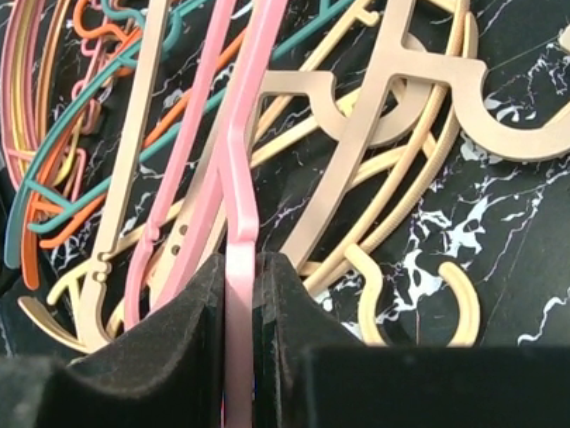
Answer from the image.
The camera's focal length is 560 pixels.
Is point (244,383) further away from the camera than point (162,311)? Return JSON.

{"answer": true}

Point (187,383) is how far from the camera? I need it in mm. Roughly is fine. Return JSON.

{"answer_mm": 80}

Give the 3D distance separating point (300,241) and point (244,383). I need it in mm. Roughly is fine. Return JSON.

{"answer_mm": 226}

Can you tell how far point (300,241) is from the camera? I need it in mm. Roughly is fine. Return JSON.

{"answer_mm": 346}

